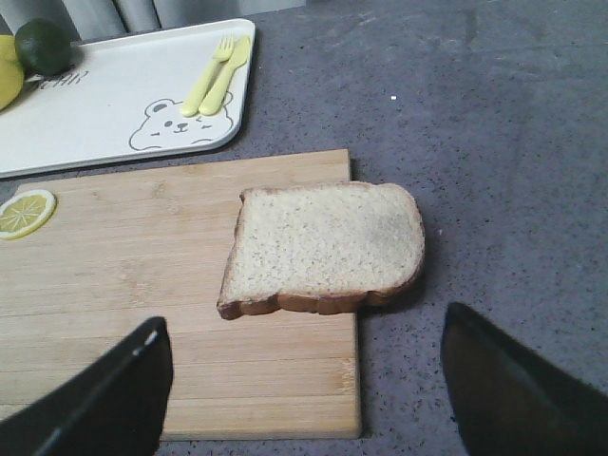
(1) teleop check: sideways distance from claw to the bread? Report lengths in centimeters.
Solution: Should be 1.1 centimetres to the right.
